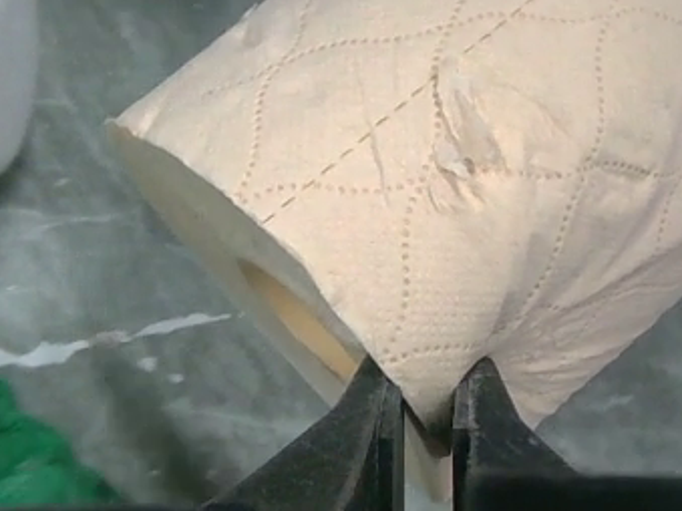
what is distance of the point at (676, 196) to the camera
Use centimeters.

Somewhere near 14.2 cm.

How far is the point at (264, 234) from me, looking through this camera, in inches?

Close to 4.8 in.

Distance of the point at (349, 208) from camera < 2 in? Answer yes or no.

no

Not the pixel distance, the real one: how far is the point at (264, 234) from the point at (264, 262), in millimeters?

They're about 15 mm apart.

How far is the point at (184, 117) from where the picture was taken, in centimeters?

It's 13.8 cm away.

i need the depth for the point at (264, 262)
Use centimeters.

Roughly 13.7 cm.

